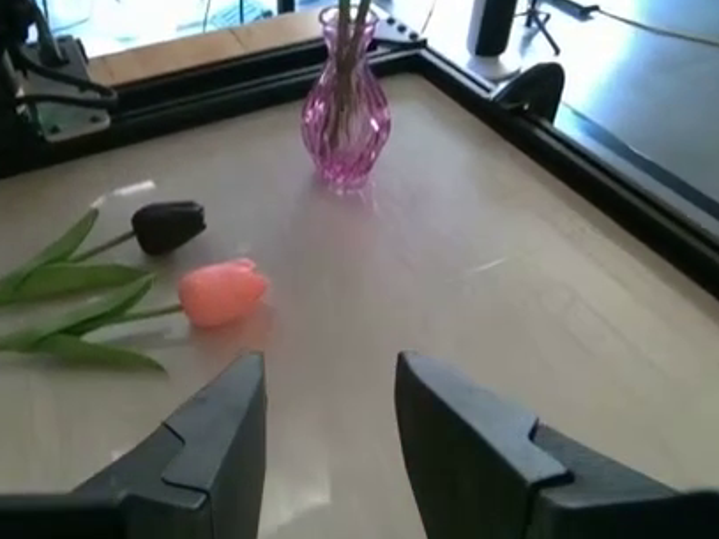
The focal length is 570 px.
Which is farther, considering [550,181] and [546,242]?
[550,181]

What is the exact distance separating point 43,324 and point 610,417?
0.987ft

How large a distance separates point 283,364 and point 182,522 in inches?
10.15

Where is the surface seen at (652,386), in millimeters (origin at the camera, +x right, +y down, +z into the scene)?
(147, 59, 308)

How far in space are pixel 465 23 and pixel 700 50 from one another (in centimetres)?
96.7

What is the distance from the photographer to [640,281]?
0.362m

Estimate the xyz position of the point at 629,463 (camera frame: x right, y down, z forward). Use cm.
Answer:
(12.2, 8.9, 27.6)

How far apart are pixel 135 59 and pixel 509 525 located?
1.933 feet

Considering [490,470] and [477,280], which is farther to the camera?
[477,280]

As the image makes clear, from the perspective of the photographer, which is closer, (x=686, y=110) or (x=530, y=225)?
(x=530, y=225)

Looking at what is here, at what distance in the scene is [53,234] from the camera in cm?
36.2

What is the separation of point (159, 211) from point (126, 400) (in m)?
0.118

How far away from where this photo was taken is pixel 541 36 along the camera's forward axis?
2648 millimetres

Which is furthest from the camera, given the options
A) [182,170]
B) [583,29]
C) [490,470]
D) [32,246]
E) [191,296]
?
[583,29]

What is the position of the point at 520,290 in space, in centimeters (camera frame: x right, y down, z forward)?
(9.3, 1.3, 35.0)

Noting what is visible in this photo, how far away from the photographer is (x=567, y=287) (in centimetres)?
35.5

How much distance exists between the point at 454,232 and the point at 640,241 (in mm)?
116

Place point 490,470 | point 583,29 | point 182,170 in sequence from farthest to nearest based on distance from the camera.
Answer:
point 583,29
point 182,170
point 490,470

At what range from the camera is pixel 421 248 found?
1.219 feet

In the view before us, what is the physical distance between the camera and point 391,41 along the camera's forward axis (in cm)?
54.1

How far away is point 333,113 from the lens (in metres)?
0.384

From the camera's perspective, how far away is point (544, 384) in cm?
30.4

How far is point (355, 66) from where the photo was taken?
1.204 feet
